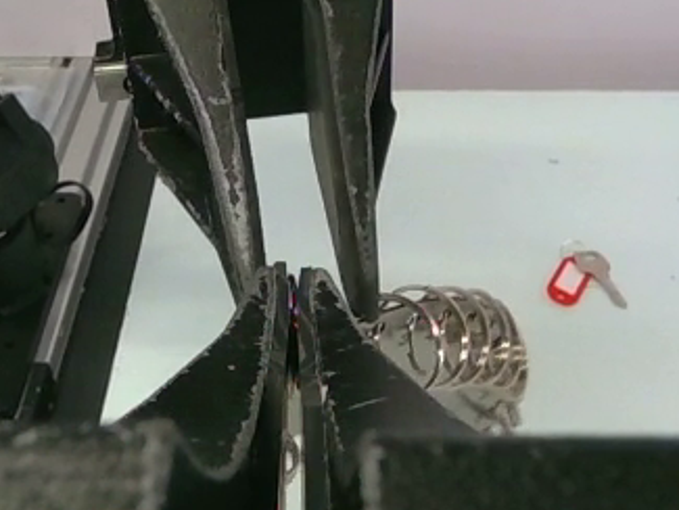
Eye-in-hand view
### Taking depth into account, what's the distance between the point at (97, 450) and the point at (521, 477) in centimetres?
1.8 centimetres.

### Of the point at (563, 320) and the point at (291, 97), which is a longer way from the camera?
The point at (563, 320).

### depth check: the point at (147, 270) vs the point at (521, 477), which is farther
The point at (147, 270).

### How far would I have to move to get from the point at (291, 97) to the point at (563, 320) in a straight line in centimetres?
40.4 centimetres.

